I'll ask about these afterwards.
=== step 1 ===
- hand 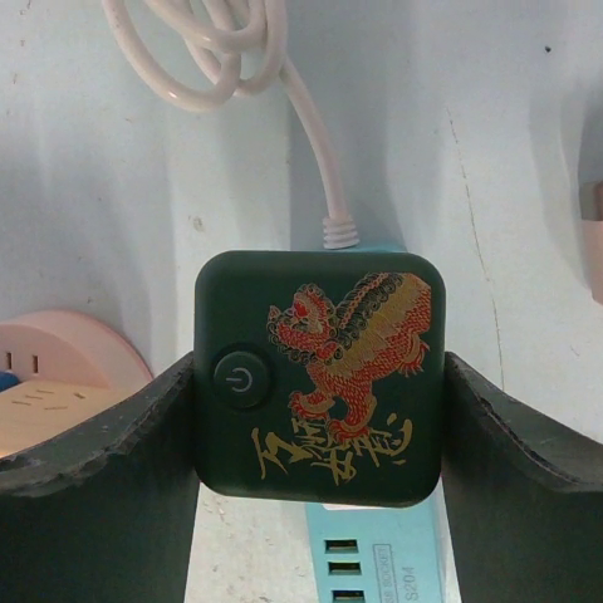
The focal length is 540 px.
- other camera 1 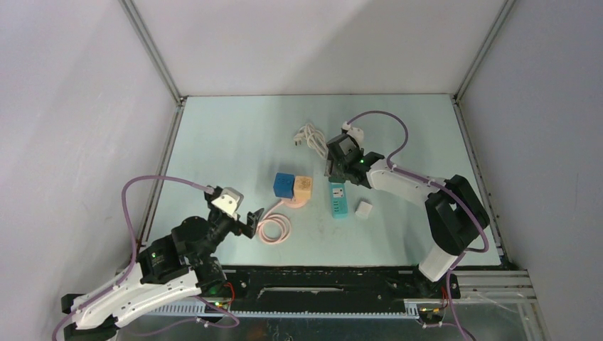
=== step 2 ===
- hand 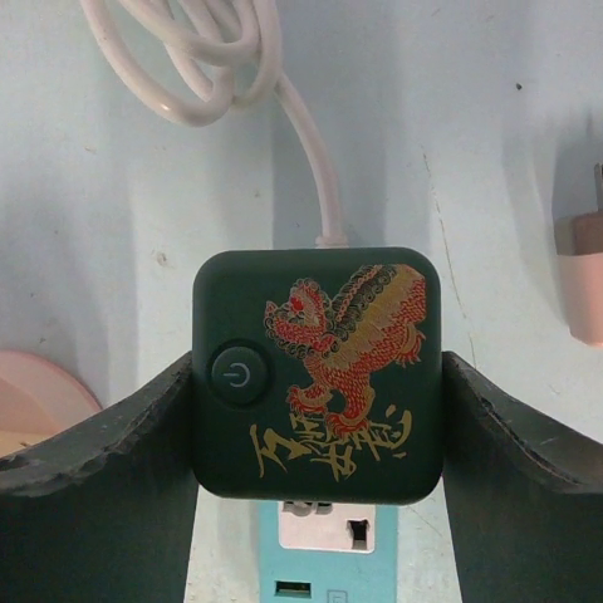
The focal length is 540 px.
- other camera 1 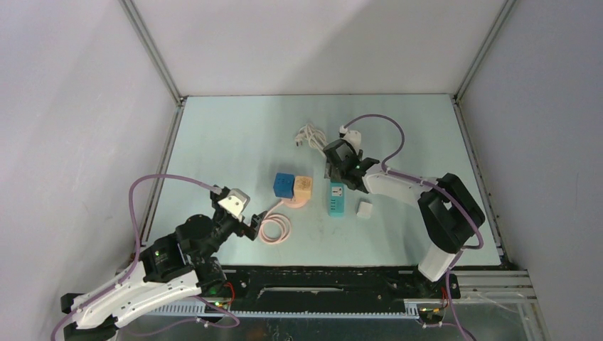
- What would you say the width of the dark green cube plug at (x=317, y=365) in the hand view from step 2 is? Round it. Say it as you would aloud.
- five centimetres
